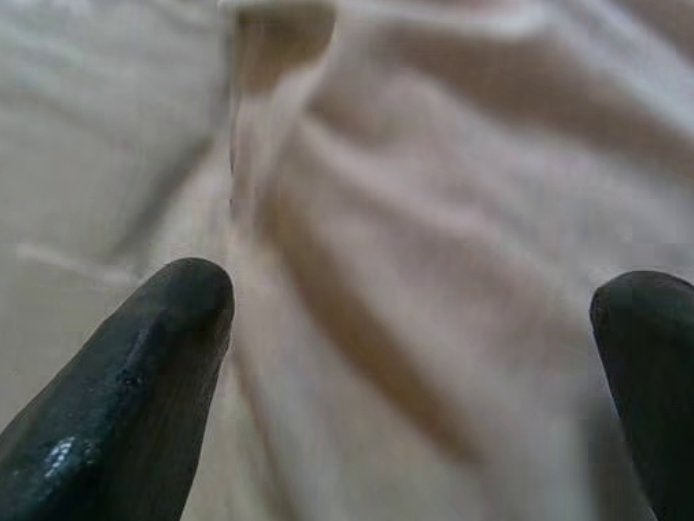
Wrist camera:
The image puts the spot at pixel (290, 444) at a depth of 0.133 metres.
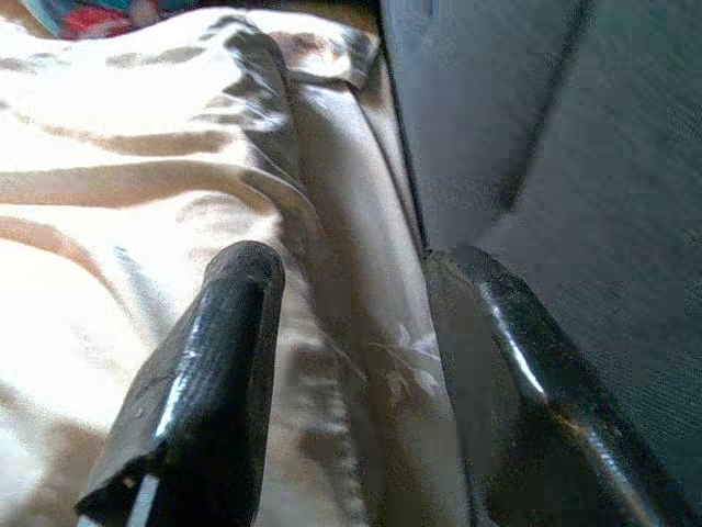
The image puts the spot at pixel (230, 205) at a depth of 0.312 metres.
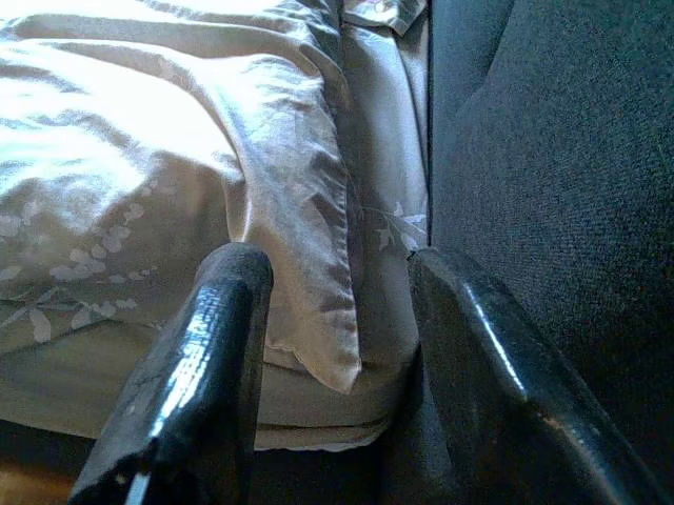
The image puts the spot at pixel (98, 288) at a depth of 0.319 metres.
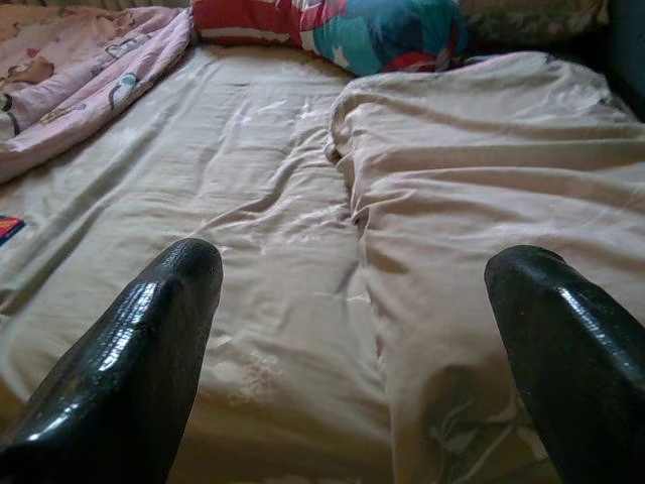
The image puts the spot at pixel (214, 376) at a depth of 0.423 metres.
